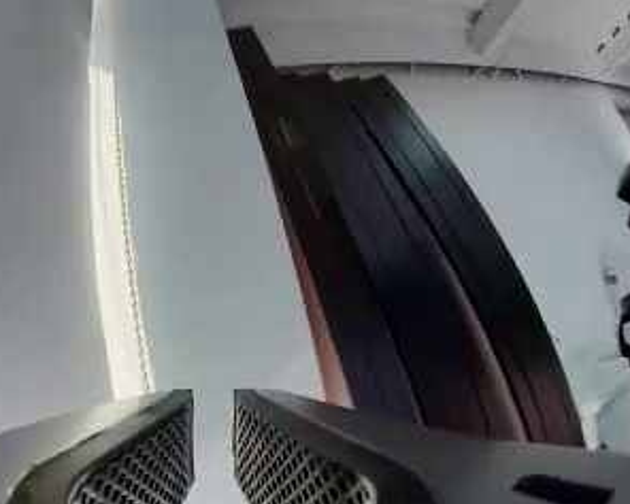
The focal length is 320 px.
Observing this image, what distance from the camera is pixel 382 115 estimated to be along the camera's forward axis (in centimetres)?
62.4

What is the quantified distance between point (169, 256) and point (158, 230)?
0.03 metres

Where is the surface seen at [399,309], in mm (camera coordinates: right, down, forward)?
(125, 84, 491)

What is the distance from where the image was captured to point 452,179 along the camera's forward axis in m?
0.62

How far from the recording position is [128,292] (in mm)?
244

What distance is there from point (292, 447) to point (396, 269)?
0.46 metres

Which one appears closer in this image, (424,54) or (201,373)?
(201,373)

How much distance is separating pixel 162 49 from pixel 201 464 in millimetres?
466

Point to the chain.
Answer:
[133,288]

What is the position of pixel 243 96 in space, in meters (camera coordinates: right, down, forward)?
(-0.075, -0.181, 0.344)

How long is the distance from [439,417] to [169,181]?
471mm

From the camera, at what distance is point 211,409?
0.775 ft

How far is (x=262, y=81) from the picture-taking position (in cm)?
43.8

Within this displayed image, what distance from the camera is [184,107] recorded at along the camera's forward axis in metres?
0.32

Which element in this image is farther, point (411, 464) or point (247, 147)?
point (247, 147)

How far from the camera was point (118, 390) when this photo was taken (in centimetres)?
21.7

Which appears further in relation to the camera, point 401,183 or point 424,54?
point 424,54

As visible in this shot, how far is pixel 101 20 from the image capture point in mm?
334
